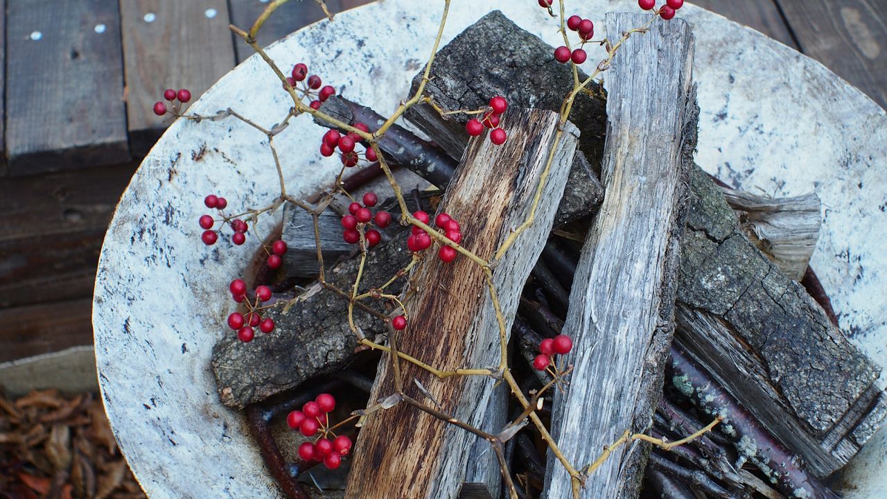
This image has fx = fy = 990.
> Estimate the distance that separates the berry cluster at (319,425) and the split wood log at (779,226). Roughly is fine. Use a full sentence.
The estimated distance from the split wood log at (779,226) to the berry cluster at (319,425) is 13in.
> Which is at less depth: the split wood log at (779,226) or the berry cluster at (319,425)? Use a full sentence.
Of the split wood log at (779,226) and the berry cluster at (319,425), the shallower in depth is the berry cluster.
